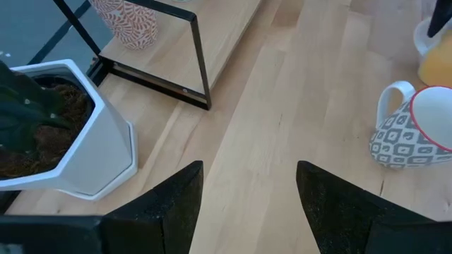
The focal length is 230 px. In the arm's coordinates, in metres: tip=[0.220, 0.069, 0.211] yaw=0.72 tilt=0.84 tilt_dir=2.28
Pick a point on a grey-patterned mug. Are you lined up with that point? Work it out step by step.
Grey-patterned mug: at (410, 144)
Spot straight below the gripper: (235, 222)
Gap right in the picture ≈ 0.203 m
Gap up in the picture ≈ 0.074 m
Picture right, in the arm's axes = (cos(yaw), sin(yaw)) = (cos(0.72), sin(0.72)) = (0.752, 0.659)
Picture up, in the arm's axes = (-sin(yaw), cos(yaw)) = (-0.659, 0.752)
Move = gap right · picture right + gap up · picture up = 0.203 · (0.752, 0.659) + 0.074 · (-0.659, 0.752) = (0.104, 0.189) m
Goal = tip + move = (0.220, 0.069) + (0.104, 0.189) = (0.324, 0.258) m
Distance to move = √(0.104² + 0.189²) = 0.216 m
Lined up (within 0.02 m)? 0.216 ≥ 0.02, so no
